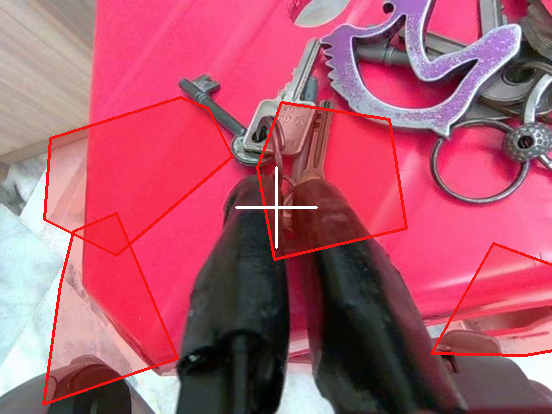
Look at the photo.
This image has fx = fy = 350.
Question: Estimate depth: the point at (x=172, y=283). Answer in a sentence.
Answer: I'd estimate 13.1 cm.

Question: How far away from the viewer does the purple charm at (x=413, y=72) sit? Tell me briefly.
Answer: Close to 11.5 cm.

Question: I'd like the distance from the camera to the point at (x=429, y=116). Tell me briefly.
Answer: Looks like 10.1 cm.

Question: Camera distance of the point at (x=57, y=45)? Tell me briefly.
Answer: Approximately 52.6 cm.

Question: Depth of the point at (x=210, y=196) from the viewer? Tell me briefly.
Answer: 13.4 cm, roughly.

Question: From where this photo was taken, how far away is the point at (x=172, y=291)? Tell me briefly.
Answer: Somewhere near 13.0 cm.

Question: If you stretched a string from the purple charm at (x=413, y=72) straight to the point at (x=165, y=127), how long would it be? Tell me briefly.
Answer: 10.5 cm

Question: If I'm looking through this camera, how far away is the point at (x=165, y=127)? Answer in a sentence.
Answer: I'd say 15.7 cm.

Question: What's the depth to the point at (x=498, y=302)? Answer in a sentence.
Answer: That's 9.1 cm.

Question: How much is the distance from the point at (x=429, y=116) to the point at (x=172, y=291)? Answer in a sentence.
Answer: I'd say 10.7 cm.

